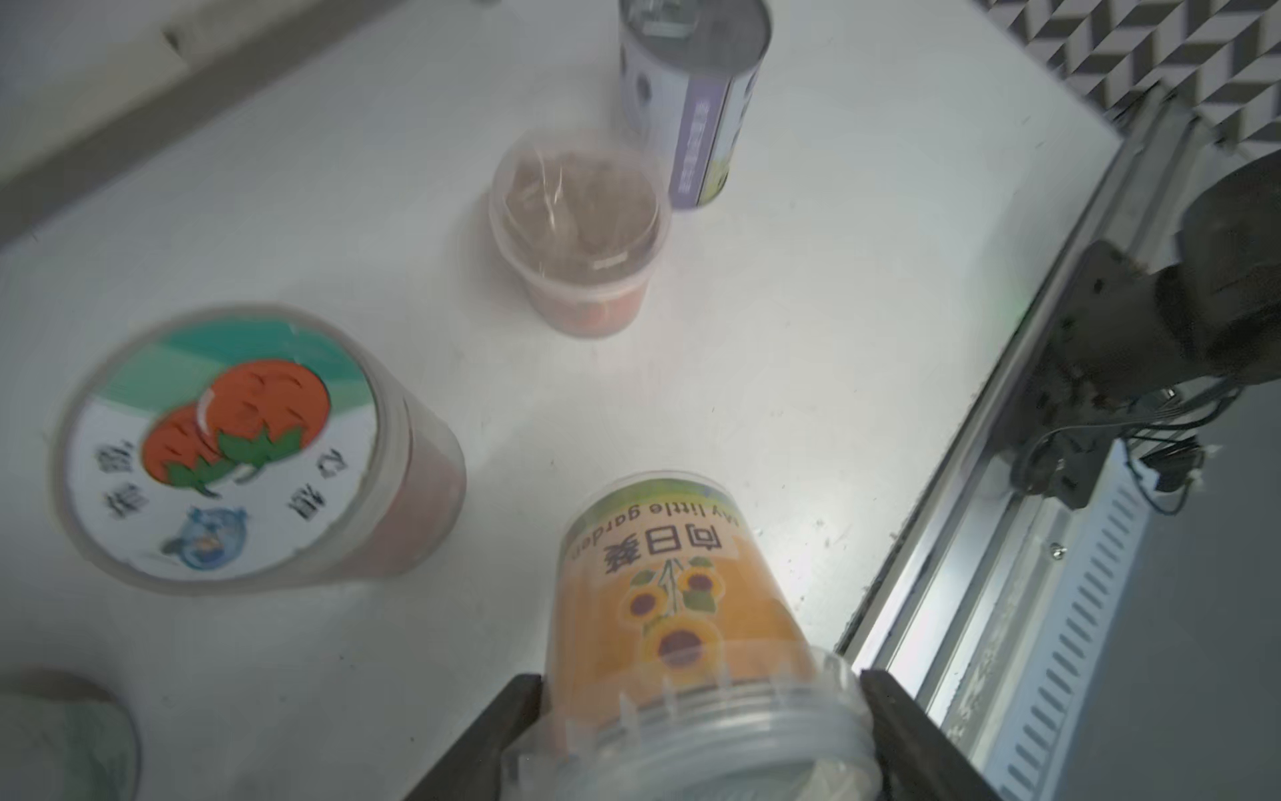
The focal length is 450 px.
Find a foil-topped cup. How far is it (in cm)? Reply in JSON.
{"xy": [579, 227], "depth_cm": 20.2}
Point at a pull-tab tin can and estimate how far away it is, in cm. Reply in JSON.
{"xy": [692, 89], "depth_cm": 21.5}
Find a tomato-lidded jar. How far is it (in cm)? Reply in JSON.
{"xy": [215, 444], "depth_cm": 13.4}
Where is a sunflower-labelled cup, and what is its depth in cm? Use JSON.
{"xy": [682, 595], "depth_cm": 8.1}
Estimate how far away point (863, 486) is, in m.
0.267
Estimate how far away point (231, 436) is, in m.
0.135
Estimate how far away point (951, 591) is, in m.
0.261
